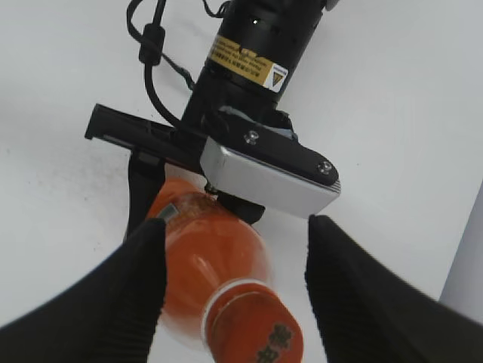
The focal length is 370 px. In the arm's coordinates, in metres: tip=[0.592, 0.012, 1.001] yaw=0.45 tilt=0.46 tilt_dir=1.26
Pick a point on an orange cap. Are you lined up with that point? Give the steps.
Orange cap: pixel (256, 333)
Going straight down, the gripper lands at: (213, 223)
Gap right in the image ≈ 0.000 m
Gap up in the image ≈ -0.023 m
Image right, in the arm's axes = (cos(yaw), sin(yaw)) = (cos(0.45), sin(0.45)) = (0.900, 0.435)
Image up, in the arm's axes = (-sin(yaw), cos(yaw)) = (-0.435, 0.900)
Move = gap right × image right + gap up × image up = 0.000 × (0.900, 0.435) + (-0.023) × (-0.435, 0.900) = (0.010, -0.021) m
Target = tip + move = (0.592, 0.012) + (0.010, -0.021) = (0.602, -0.009) m
Length of the move = √(0.010² + (-0.021)²) = 0.023 m
Lined up (within 0.02 m)? 0.023 ≥ 0.02, so no
